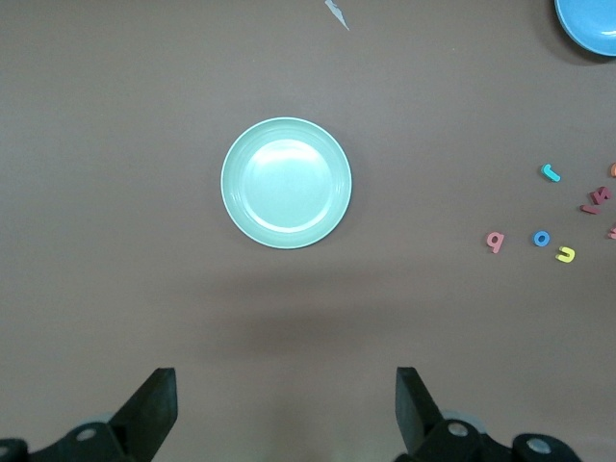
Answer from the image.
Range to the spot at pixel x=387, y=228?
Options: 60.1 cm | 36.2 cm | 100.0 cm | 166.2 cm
60.1 cm
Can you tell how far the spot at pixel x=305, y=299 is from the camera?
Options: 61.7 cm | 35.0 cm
61.7 cm
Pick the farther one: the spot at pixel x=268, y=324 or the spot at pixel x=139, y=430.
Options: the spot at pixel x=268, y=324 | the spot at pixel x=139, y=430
the spot at pixel x=268, y=324
